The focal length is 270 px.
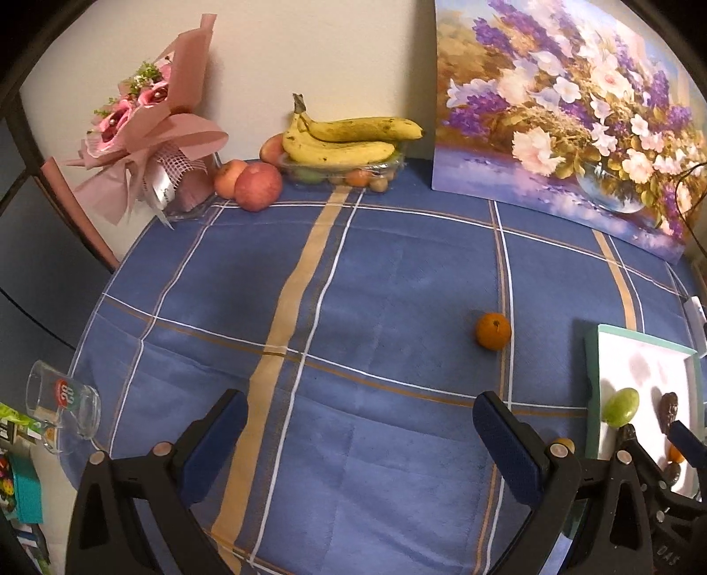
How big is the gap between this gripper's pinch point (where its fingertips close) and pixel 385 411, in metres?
0.109

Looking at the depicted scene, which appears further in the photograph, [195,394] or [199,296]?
[199,296]

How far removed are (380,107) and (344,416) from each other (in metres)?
0.438

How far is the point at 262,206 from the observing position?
0.368 metres

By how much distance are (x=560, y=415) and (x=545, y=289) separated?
5.71 inches

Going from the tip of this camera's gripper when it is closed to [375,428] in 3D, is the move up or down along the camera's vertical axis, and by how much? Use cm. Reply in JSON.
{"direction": "down", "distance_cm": 6.5}

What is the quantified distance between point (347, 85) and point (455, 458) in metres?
0.505

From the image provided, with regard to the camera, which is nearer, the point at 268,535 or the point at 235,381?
the point at 268,535

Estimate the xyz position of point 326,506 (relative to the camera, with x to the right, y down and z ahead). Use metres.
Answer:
(-0.026, 0.163, 0.183)

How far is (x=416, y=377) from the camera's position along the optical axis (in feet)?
0.773

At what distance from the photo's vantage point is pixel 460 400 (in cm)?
22.0

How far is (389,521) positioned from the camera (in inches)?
6.80

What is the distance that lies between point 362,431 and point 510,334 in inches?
6.37

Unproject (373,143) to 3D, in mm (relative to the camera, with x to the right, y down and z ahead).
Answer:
(23, -239, 334)

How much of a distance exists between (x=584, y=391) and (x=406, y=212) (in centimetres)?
31.3

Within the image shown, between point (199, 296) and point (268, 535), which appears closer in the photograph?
point (268, 535)

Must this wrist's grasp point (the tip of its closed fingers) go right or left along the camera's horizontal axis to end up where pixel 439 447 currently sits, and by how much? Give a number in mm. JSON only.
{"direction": "right", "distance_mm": 70}

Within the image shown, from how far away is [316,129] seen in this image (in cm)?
34.8

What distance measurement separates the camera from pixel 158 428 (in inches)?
8.69

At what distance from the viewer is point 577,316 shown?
0.242 m

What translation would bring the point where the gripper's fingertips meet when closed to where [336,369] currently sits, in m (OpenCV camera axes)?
(-0.020, 0.019, 0.115)

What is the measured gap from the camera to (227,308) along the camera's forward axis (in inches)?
11.46

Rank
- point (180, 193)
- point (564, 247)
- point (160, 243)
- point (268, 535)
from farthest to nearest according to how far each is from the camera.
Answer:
point (160, 243)
point (180, 193)
point (564, 247)
point (268, 535)

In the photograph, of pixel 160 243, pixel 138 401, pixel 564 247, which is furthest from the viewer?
pixel 160 243

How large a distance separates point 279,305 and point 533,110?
41.8 centimetres

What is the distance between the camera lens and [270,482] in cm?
19.5

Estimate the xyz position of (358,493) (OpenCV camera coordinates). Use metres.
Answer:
(0.001, 0.151, 0.188)
